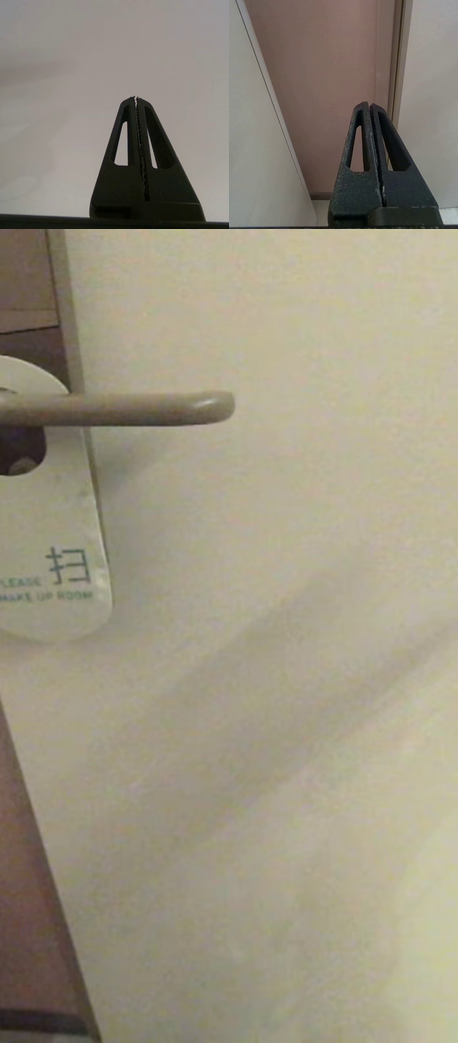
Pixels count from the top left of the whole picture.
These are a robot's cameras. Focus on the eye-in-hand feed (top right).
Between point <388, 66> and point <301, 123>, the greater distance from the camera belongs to point <301, 123>.
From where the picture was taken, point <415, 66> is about 44.5 centimeters away.
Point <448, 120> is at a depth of 52.7 centimeters.
